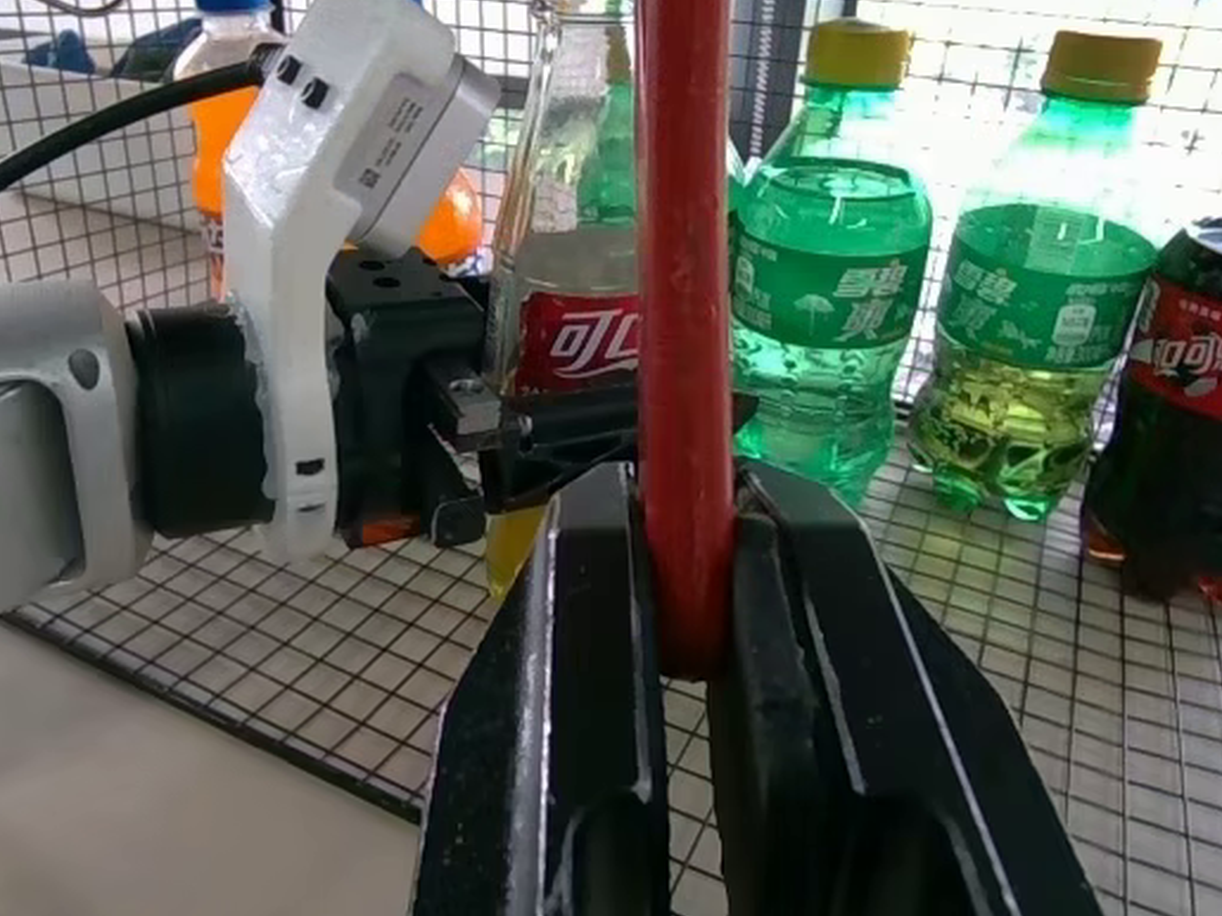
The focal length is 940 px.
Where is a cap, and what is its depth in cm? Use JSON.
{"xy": [1095, 67], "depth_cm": 27.2}
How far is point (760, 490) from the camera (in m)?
0.084
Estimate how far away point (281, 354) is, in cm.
17.2
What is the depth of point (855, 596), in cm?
6.9
